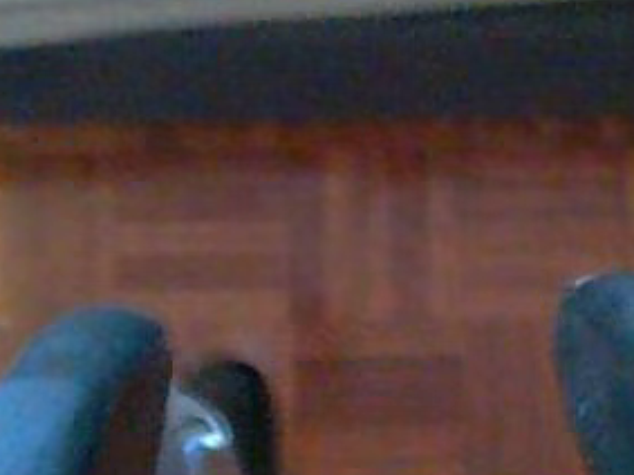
Of the spot at pixel (408,245) and the spot at pixel (10,442), the lower depth value goes to the spot at pixel (10,442).
The distance from the camera to the spot at pixel (189,281) is 69 cm.
Relative to the camera, the spot at pixel (467,198) sits at a depth of 69 cm.
The camera sees the spot at pixel (502,464) at a depth of 67 cm.
The depth of the spot at pixel (106,429) is 7 cm.
The spot at pixel (171,274) is at a depth of 69 cm.
